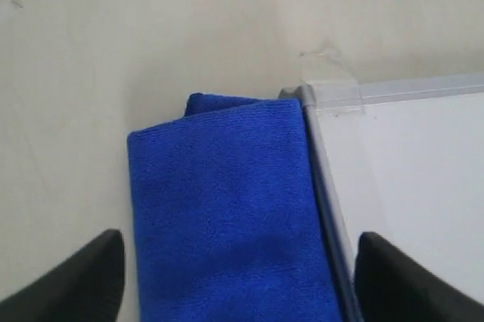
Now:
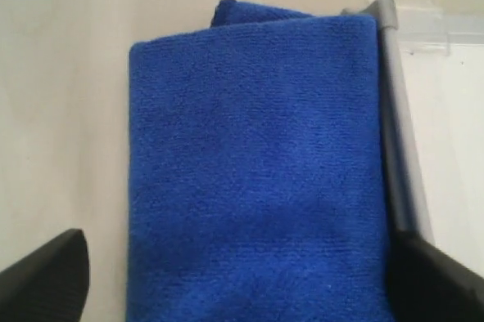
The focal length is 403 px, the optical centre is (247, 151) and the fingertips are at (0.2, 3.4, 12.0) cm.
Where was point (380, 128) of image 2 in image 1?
[312, 177]
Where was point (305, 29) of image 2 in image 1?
[251, 113]
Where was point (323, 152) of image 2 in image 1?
[272, 199]
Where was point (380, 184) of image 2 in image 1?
[313, 216]
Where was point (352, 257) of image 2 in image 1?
[298, 273]
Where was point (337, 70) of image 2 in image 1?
[276, 139]
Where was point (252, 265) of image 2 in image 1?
[227, 288]
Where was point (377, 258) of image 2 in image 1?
[318, 272]
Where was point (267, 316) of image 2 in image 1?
out of view
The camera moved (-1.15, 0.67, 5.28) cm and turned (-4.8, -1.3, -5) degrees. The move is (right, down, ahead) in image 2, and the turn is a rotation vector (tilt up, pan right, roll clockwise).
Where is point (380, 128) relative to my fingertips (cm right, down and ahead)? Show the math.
In image 1: (312, 177)
Lens distortion: small
Without the rotation = (312, 177) rotated by (4.8, 1.3, 5) degrees = (320, 149)
Parallax in x = 320 - 380 = -60 px
Pixels from centre = 320 - 247 = 73 px
Depth = (focal length * move right - pixels from centre * move ahead) / parallax = (403 * (-1.15) - 73 * 5.28) / (-60) = (-463.45 - 385.44) / (-60) = -848.89 / (-60) = 14.1 cm
Right of the camera = (x - centre x) * depth / focal length = (380 - 247) * 14.1 / 403 = 4.7 cm
Down from the camera = (y - centre y) * depth / focal length = (128 - 151) * 14.1 / 403 = -0.8 cm
From the fingertips = (right, down, depth) - fingertips = (4.7, -0.8, 14.1) - (0.2, 3.4, 12.0) = (4.5, -4.2, 2.1) cm
Would the fingertips close on that exact spot? no
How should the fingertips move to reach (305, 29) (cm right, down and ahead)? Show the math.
In image 1: (251, 113)
Lens distortion: small
Without the rotation = (251, 113) rotated by (4.8, 1.3, 5) degrees = (265, 79)
Parallax in y = 79 - 29 = 50 px
Pixels from centre = 79 - 151 = -72 px
Depth = (focal length * move down - pixels from centre * move ahead) / parallax = (403 * 0.67 - (-72) * 5.28) / 50 = (270.01 - (-380.16)) / 50 = 650.17 / 50 = 13.0 cm
Right of the camera = (x - centre x) * depth / focal length = (305 - 247) * 13.0 / 403 = 1.9 cm
Down from the camera = (y - centre y) * depth / focal length = (29 - 151) * 13.0 / 403 = -3.9 cm
From the fingertips = (right, down, depth) - fingertips = (1.9, -3.9, 13.0) - (0.2, 3.4, 12.0) = (1.7, -7.3, 1.0) cm
Would the fingertips close on that exact spot? no
